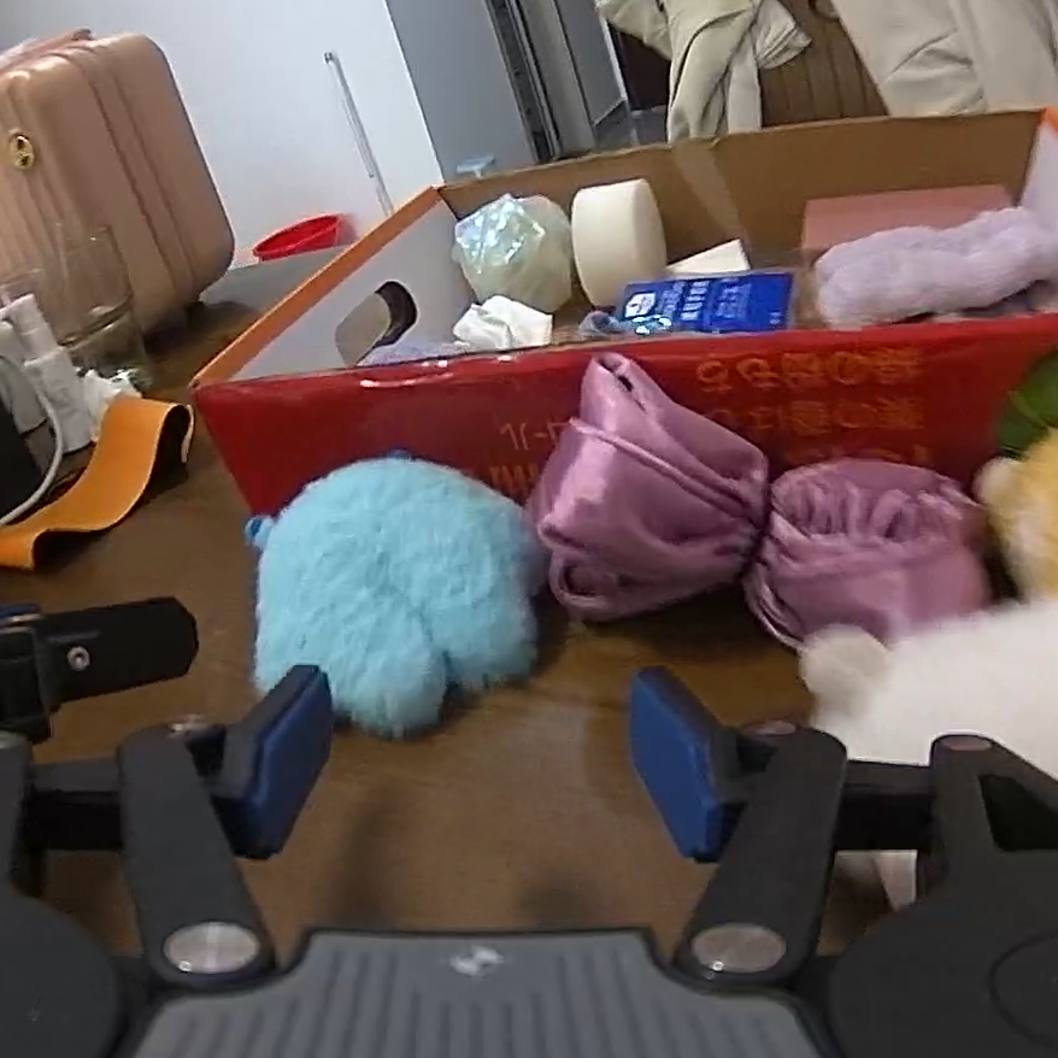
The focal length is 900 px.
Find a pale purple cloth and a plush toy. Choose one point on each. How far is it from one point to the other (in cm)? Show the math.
Pale purple cloth: at (653, 505), depth ≈ 20.4 cm
Plush toy: at (399, 575), depth ≈ 24.2 cm
Offset across the image ≈ 6.5 cm
Depth offset = 24.2 - 20.4 = 3.8 cm
Straight-line distance = sqrt(offset across the image^2 + depth offset^2) = sqrt(6.5^2 + 3.8^2) = 7.5 cm
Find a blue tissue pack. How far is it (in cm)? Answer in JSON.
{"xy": [713, 304], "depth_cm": 33.8}
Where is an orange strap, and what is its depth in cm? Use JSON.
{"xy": [145, 439], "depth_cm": 41.4}
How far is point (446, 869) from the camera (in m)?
0.193
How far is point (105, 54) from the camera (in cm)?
55.8
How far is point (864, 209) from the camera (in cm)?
37.0
